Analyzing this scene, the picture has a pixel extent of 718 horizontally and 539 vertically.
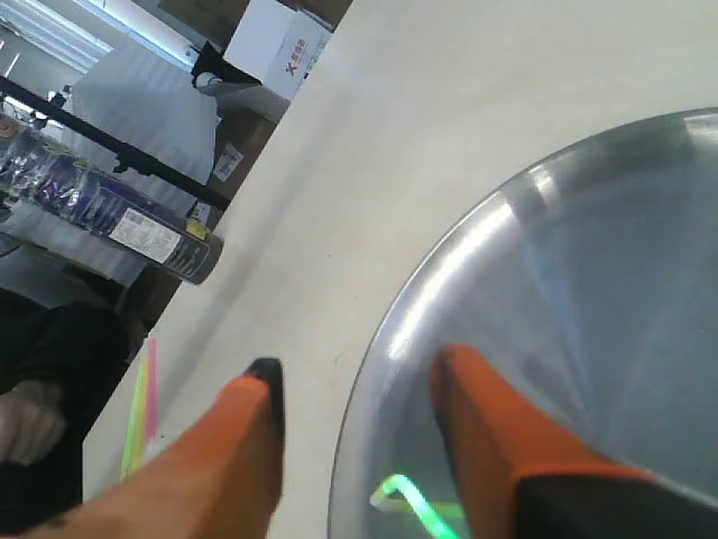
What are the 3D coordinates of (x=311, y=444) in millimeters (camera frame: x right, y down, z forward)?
(-26, 111, 313)

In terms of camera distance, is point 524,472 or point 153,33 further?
point 153,33

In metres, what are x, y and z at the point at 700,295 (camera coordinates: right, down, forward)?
(0.107, 0.015, 0.175)

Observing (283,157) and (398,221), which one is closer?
(398,221)

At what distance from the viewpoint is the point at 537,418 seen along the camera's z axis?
89 millimetres

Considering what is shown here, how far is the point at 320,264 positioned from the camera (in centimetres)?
42.2

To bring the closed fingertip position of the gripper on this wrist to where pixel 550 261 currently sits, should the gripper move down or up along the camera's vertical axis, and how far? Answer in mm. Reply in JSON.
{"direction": "up", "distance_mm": 28}

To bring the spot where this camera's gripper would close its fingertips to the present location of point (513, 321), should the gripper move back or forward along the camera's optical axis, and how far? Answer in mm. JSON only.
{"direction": "forward", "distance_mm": 104}

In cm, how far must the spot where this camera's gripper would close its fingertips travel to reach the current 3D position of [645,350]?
11.1

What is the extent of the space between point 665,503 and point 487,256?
17.6cm

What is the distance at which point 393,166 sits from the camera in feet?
1.30

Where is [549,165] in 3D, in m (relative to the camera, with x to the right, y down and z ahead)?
(0.076, -0.032, 0.222)

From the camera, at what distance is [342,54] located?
0.62m

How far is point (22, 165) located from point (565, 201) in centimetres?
48.7

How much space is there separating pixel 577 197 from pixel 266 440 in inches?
6.45

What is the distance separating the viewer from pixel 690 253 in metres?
0.18

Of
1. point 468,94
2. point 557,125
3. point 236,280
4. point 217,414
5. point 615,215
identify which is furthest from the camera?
point 236,280

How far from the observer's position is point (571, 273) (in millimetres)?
212

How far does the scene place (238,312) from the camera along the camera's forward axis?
1.683 ft

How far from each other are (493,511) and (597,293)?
140 millimetres

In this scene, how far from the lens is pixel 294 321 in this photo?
16.11 inches

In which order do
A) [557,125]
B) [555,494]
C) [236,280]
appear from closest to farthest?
[555,494] → [557,125] → [236,280]

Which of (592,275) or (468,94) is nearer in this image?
(592,275)

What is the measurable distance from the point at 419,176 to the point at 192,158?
1.98m

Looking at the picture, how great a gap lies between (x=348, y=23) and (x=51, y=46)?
10.318ft

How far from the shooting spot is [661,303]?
0.18 meters

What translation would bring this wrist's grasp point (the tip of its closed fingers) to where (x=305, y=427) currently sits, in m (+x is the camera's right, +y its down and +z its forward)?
(-0.032, 0.072, 0.206)
